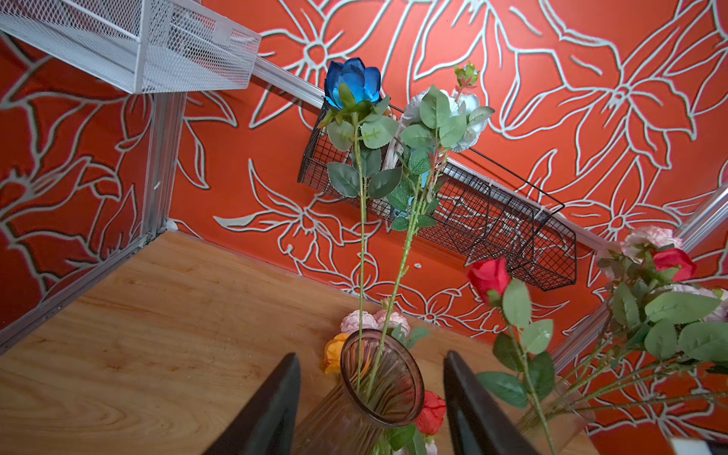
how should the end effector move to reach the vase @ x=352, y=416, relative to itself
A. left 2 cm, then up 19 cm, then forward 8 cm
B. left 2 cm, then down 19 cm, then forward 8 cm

B

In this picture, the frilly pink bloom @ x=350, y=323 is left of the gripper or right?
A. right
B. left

B

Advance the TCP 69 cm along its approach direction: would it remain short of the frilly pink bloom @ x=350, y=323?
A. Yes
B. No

B

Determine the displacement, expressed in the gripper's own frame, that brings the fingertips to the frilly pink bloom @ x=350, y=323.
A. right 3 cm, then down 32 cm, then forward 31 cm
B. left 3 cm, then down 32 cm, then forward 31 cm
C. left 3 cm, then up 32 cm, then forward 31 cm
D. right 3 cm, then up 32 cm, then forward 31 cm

B

